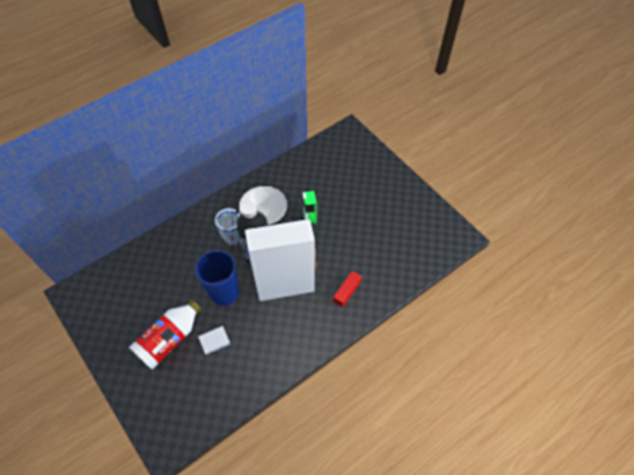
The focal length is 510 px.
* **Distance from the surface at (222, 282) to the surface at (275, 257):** 12.6 cm
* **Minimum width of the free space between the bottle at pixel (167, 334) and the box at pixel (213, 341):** 2.0 cm
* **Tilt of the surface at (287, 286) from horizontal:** 90°
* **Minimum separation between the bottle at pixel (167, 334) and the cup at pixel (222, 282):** 3.3 cm
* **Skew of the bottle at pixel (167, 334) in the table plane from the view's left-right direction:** 50°
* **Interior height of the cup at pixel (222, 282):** 10.8 cm
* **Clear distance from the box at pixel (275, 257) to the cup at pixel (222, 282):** 3.5 cm
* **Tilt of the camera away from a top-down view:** 33°
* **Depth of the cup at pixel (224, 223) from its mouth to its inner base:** 7.8 cm
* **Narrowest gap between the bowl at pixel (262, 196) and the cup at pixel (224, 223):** 2.1 cm
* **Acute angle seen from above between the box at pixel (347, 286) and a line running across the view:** 57°
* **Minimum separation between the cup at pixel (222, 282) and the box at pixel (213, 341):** 5.3 cm
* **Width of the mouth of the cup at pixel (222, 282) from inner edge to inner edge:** 7.6 cm
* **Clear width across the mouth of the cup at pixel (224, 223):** 5.0 cm
